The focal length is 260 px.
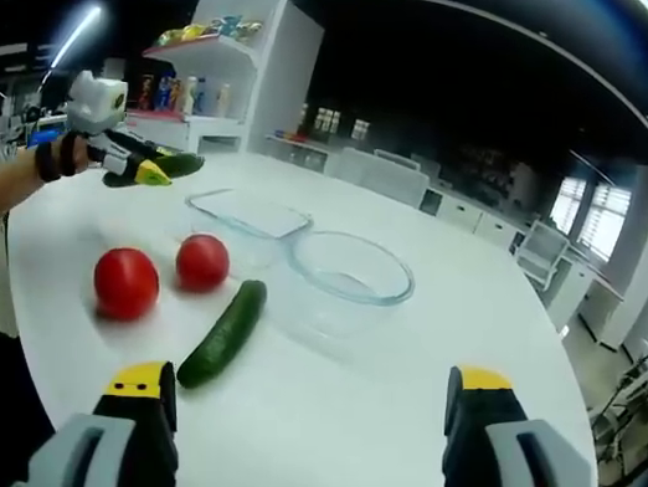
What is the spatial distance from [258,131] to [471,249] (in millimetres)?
2847

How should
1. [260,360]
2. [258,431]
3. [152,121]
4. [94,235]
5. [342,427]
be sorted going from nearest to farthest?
[258,431], [342,427], [260,360], [94,235], [152,121]

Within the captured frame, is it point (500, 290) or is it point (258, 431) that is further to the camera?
point (500, 290)

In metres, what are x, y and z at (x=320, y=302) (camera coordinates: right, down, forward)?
(-0.004, 0.080, 0.348)

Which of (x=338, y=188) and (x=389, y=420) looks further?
(x=338, y=188)

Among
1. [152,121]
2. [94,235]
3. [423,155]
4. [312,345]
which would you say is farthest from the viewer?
[423,155]

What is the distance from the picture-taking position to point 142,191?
1.685 ft

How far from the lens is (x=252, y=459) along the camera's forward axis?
0.14 m

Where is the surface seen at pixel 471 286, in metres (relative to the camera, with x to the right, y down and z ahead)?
(0.340, 0.098, 0.528)

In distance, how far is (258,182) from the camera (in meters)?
0.82

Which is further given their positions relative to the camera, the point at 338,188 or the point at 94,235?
the point at 338,188

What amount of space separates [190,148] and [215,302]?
91.7 cm

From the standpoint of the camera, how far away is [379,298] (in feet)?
0.89

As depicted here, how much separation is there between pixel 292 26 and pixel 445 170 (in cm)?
288.1

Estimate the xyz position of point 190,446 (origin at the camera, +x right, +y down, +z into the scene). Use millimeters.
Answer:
(-96, 152, 131)

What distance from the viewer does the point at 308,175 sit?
3.671 feet

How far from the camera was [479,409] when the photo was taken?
66 millimetres

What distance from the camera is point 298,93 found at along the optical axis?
332.7cm

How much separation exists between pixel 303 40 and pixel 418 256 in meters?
3.67

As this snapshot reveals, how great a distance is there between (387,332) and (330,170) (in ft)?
8.15

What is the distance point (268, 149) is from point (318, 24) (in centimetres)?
222.4

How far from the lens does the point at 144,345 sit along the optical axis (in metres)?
0.20

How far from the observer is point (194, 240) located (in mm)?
286
